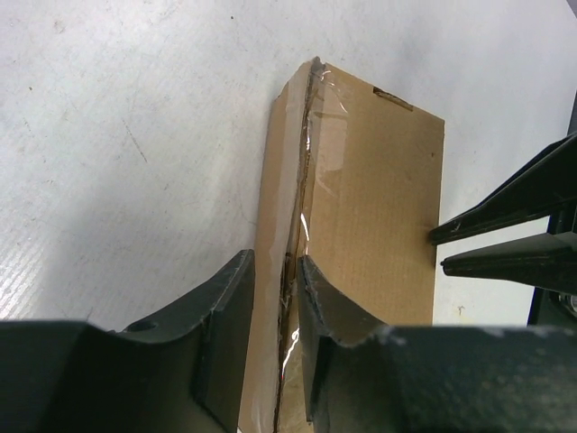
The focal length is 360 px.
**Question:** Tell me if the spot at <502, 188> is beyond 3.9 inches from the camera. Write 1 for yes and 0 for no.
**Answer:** 1

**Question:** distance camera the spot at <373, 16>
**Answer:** 256 millimetres

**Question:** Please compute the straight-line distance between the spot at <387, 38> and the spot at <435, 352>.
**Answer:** 280 millimetres

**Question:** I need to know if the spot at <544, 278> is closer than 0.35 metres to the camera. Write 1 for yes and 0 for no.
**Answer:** 1

